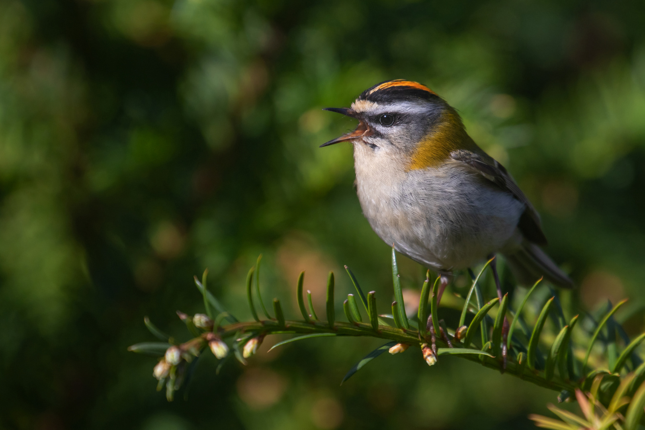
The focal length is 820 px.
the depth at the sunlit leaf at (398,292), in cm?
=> 17.7
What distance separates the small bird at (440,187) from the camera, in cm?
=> 23.9
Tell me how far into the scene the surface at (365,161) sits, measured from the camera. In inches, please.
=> 10.0
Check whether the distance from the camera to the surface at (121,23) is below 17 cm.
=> no
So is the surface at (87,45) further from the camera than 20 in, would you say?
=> no
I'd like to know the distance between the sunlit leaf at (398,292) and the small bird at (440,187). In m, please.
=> 0.069
